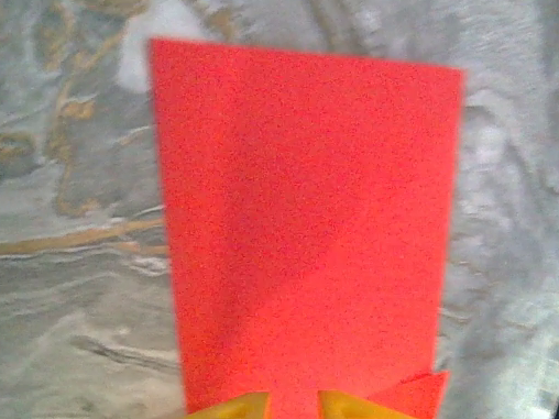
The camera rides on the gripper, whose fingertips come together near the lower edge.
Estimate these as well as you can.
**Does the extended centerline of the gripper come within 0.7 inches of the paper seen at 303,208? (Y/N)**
N

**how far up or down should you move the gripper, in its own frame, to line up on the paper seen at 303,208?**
3.6 centimetres up

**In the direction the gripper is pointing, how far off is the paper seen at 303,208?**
3.2 centimetres

